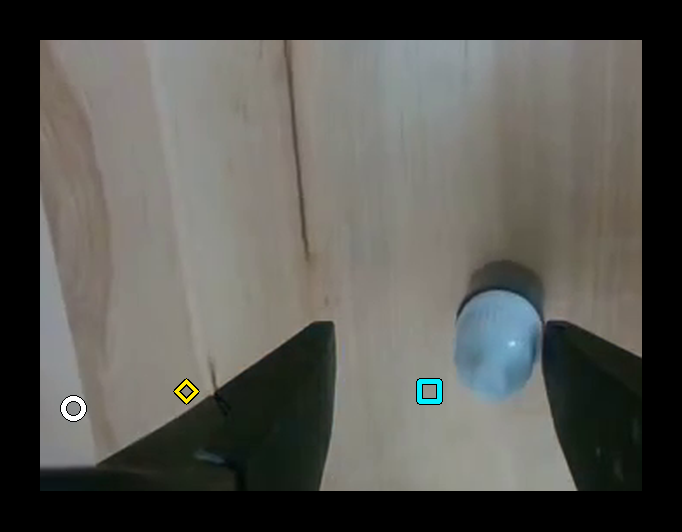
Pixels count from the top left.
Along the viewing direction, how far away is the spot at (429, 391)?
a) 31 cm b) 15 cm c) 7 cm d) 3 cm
b)
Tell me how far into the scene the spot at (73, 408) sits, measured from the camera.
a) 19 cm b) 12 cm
a)
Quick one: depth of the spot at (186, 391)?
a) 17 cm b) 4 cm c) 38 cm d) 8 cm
a)
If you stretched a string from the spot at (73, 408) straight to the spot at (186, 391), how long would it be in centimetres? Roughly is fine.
4 cm
